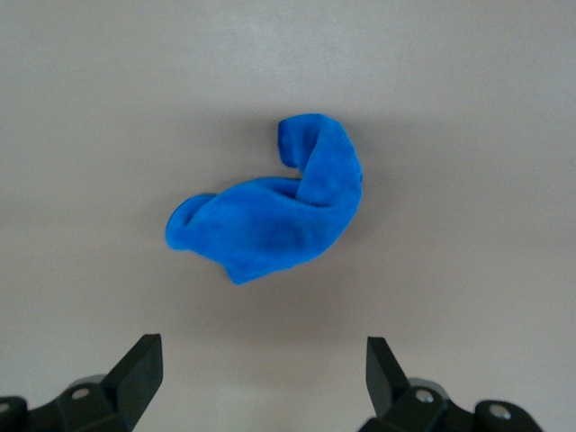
Input: Along the tool's pointing axis, how far past the tip is the towel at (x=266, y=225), in inches? Number only.
Output: 7.5
Input: What side-to-side motion aligns the claw with the towel, in inches? Number only. Count right as positive.
Output: -0.4
